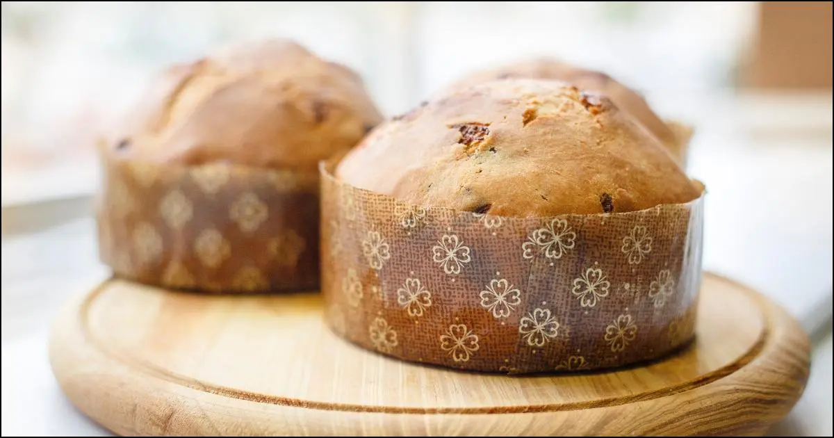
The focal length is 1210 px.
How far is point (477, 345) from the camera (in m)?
0.55
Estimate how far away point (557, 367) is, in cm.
55.1
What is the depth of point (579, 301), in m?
0.54
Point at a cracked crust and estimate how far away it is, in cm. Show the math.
Pixel: (518, 154)
Edges: (354, 149), (679, 167)
Apparent span = sqrt((679 - 354)^2 + (167 - 149)^2) = 325 px
True span ≈ 15.2 cm
Depth = focal length * true span / apparent span = 1210 * 15.2 / 325 = 56.6 cm
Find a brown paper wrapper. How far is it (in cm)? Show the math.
Pixel: (508, 284)
Edges: (324, 274), (695, 293)
Apparent span = sqrt((695 - 324)^2 + (293 - 274)^2) = 371 px
True span ≈ 16.8 cm
Depth = focal length * true span / apparent span = 1210 * 16.8 / 371 = 54.8 cm
